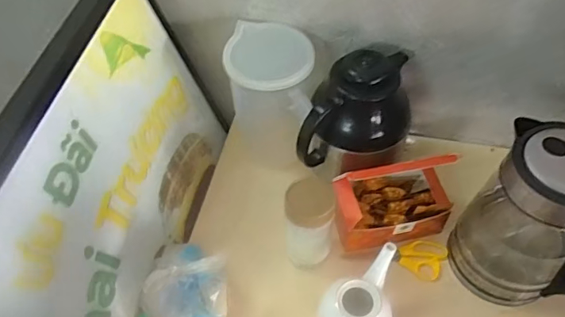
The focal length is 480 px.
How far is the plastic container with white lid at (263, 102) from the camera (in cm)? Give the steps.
Opposite edges: (272, 22), (257, 159)
True size ≈ 22.3 cm
Apparent size = √((272 - 257)² + (159 - 22)²) = 138 px
Distance from the camera = focal length · true size / apparent size = 480 · 22.3 / 138 = 77.6 cm
